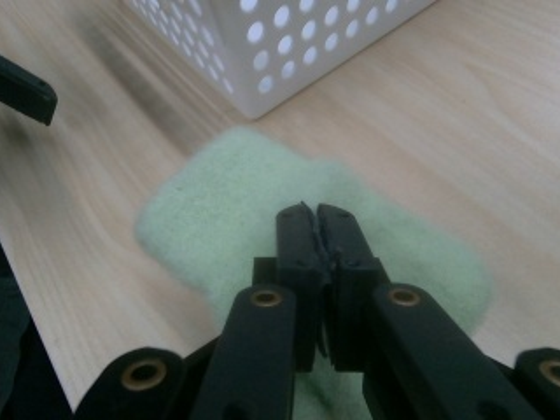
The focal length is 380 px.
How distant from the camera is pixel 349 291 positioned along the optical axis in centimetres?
7.6

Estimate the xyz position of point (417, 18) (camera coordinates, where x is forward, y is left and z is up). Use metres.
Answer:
(0.239, -0.086, 0.121)

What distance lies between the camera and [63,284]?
183 millimetres

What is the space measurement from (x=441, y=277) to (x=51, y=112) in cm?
21.8

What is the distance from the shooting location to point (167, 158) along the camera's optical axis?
0.21 m

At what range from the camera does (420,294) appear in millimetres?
71

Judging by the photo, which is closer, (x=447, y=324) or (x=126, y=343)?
(x=447, y=324)

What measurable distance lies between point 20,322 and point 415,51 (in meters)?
0.31

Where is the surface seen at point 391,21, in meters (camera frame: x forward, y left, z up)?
(0.225, -0.066, 0.111)

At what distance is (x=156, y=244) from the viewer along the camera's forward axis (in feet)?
0.58

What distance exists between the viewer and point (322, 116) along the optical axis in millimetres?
212

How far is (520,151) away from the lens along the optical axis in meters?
0.18

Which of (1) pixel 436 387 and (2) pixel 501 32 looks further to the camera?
(2) pixel 501 32

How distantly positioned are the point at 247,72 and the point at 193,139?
0.05 meters

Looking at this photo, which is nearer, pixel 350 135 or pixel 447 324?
pixel 447 324

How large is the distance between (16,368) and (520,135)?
32.4cm

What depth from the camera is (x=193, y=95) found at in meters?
0.23

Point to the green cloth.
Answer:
(238,191)
